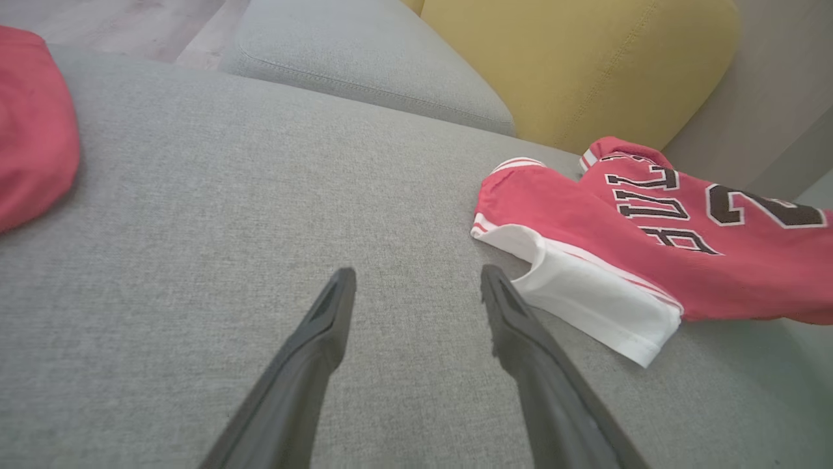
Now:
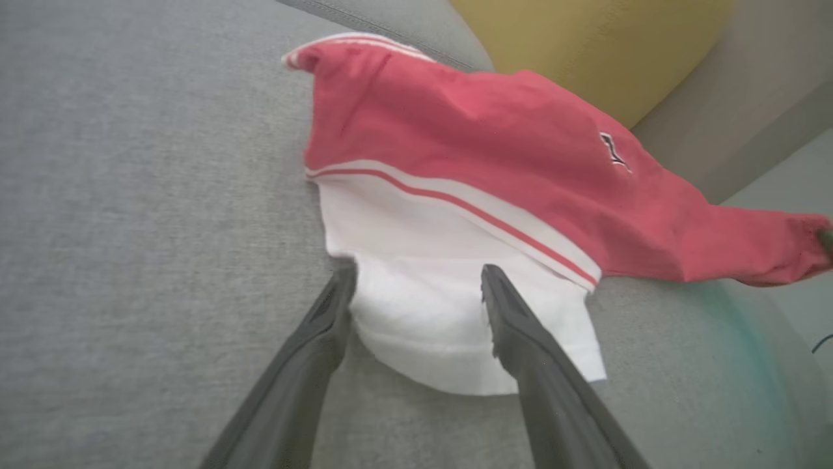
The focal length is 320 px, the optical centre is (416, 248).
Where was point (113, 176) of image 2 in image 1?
[226, 239]
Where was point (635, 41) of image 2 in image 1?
[643, 77]
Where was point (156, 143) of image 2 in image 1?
[250, 216]
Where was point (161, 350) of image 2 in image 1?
[258, 342]
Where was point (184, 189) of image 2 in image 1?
[268, 244]
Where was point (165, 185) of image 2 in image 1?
[257, 243]
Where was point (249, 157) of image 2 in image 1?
[307, 220]
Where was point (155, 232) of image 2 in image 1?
[252, 272]
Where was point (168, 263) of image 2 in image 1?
[260, 291]
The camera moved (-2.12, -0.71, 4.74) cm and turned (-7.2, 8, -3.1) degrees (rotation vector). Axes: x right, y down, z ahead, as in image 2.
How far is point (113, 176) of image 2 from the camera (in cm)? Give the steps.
In image 1: (226, 239)
Lens distortion: too large to triangulate
Estimated depth ≈ 9.7 cm
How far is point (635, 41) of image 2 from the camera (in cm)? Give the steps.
In image 1: (643, 77)
Lens distortion: too large to triangulate
Estimated depth ≈ 51.6 cm
